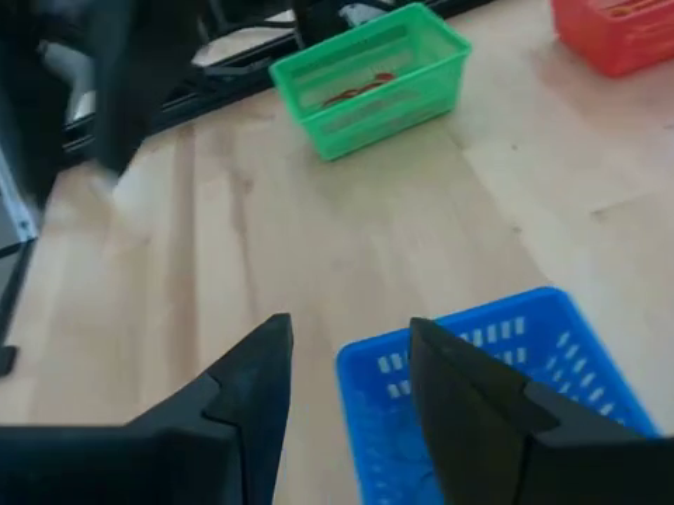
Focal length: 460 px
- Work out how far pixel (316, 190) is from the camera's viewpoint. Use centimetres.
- 39.0 cm
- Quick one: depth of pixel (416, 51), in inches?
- 17.6 in
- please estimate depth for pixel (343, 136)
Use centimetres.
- 38.6 cm
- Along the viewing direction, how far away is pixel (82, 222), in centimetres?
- 45.1 cm
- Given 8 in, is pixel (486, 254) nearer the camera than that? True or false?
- false
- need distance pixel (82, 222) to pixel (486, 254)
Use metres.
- 0.389 m
